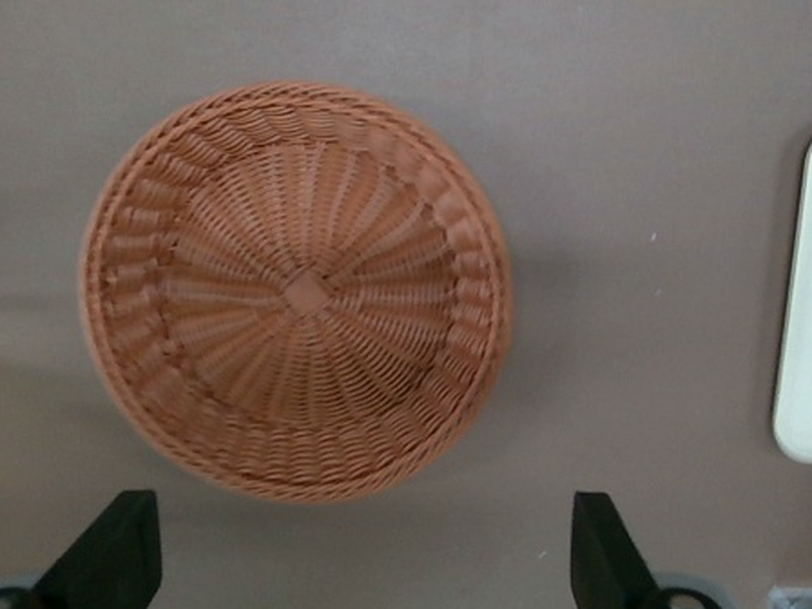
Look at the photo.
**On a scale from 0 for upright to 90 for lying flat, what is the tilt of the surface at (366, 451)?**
27 degrees.

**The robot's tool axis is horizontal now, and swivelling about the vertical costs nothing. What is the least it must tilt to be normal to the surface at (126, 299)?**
31 degrees.

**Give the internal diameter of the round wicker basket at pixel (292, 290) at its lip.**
0.272 metres.

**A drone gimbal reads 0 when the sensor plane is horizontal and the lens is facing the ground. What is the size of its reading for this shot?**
15 degrees.

